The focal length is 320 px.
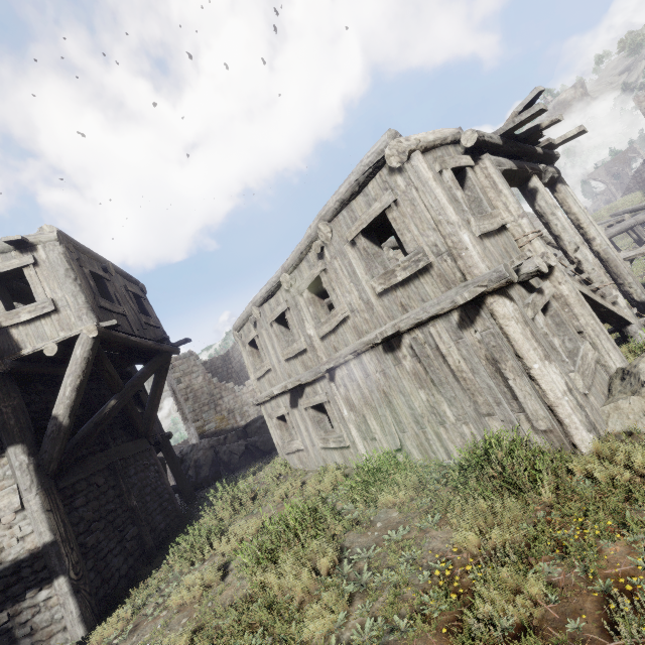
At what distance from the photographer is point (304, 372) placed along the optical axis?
908 cm

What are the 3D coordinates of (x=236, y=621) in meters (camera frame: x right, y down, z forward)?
(-1.19, 4.14, 4.46)

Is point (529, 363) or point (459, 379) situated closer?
point (529, 363)

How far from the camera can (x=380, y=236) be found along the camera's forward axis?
8594 mm

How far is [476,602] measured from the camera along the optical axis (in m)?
3.06

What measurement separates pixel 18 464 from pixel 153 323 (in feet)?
18.1

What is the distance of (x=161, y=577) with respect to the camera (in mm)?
7180

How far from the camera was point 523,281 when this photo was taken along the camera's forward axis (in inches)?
208

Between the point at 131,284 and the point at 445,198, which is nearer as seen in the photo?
the point at 445,198

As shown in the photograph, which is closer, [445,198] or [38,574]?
[445,198]

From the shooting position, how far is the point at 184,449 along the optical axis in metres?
17.5

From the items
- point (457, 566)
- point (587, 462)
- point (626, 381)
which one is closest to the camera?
point (457, 566)

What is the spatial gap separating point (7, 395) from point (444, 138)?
34.7 feet

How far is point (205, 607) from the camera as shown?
207 inches

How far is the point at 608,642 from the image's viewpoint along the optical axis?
226cm

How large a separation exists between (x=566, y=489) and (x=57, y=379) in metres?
11.4

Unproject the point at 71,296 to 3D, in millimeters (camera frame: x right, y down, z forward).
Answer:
(-5988, -612, 7680)

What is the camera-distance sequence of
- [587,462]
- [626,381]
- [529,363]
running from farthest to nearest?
[626,381] > [529,363] > [587,462]

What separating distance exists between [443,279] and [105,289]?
9267 mm

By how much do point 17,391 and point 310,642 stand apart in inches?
315

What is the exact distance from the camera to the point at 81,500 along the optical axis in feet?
24.8

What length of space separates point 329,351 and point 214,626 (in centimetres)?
530

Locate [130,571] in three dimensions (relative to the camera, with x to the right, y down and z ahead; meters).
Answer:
(-4.75, 6.17, 7.97)
